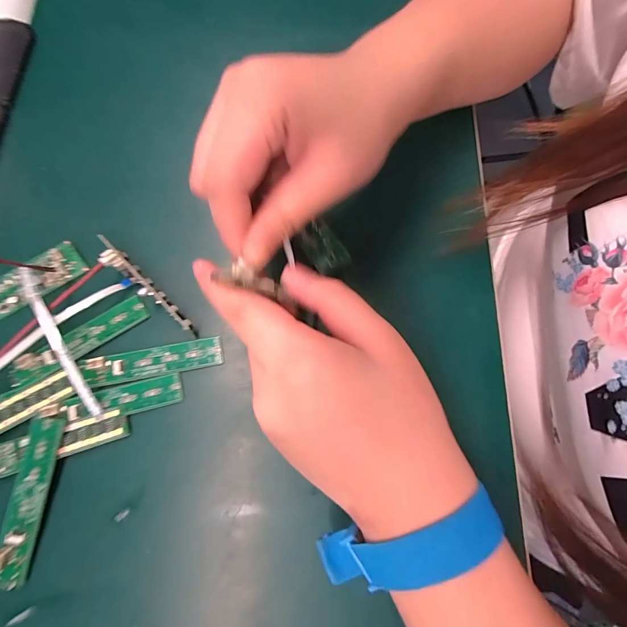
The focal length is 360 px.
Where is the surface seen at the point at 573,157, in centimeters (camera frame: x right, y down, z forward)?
(12.4, -7.4, 17.4)

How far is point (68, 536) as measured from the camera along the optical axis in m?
0.197

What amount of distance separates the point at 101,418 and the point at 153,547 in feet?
0.249

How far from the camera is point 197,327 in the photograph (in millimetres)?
230

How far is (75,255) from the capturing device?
23.7cm

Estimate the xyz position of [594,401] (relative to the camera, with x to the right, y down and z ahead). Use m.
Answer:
(0.123, 0.039, 0.160)

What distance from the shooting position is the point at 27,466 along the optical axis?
7.83 inches

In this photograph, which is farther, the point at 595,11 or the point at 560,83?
the point at 560,83

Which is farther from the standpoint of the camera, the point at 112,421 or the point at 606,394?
the point at 112,421

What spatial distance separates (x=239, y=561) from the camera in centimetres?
19.6

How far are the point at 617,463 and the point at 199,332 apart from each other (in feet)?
0.706

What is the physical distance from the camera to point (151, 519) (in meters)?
0.200

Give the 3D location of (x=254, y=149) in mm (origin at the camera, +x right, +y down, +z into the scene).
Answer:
(-23, -63, 140)

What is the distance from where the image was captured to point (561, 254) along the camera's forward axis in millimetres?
189

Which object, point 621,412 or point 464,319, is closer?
point 621,412

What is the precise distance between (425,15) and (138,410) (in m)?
0.271

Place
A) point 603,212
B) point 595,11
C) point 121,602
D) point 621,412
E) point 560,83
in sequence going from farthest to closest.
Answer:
point 560,83, point 595,11, point 121,602, point 603,212, point 621,412

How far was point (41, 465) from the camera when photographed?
0.199 m

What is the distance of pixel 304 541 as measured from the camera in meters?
0.204

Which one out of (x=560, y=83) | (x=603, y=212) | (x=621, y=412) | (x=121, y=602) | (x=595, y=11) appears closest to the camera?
(x=621, y=412)

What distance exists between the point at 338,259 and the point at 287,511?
0.153 m

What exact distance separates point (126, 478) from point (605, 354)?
249 millimetres

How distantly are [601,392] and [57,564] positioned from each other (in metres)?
0.281
